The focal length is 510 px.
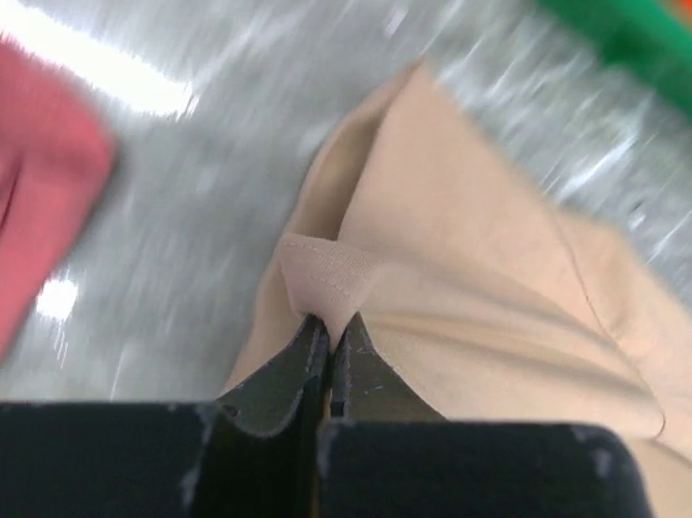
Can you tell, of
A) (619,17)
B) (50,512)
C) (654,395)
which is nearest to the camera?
(50,512)

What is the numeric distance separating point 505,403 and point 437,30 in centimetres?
17.2

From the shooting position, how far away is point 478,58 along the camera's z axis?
22.8 centimetres

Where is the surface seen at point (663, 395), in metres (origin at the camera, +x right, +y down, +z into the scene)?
(0.187, 0.080, 0.293)

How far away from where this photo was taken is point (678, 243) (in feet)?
0.968

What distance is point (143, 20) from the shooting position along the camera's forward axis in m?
0.182

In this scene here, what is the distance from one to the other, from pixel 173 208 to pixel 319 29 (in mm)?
91

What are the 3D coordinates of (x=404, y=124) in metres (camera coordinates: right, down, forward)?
(0.025, -0.058, 0.219)

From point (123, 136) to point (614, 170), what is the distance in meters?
0.238

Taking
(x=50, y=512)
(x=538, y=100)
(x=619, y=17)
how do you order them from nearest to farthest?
(x=50, y=512), (x=619, y=17), (x=538, y=100)

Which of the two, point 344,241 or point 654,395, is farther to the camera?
point 654,395

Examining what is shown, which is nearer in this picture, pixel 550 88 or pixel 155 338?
pixel 155 338

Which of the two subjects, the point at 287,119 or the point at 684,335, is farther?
the point at 684,335

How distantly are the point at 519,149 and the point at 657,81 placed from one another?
0.078m

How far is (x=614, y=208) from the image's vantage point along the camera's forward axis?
0.895 feet

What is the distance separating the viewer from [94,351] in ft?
0.657

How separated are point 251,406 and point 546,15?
9.21 inches

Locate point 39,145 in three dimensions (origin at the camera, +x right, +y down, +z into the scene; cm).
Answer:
(-9.6, -3.6, 16.1)

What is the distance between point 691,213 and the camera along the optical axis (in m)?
0.294

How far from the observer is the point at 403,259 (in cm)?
22.4

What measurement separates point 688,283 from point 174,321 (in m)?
0.295

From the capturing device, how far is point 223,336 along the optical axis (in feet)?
0.709

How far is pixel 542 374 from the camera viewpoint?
9.83 inches
